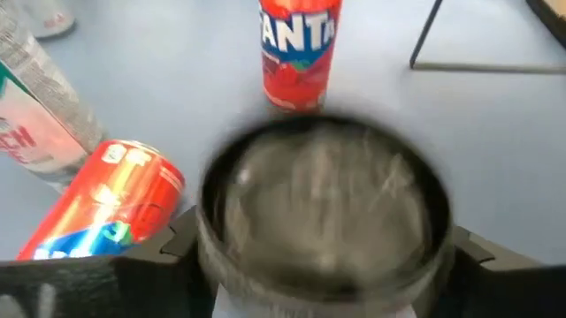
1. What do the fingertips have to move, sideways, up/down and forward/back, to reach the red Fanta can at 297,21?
left 3 mm; up 78 mm; forward 135 mm
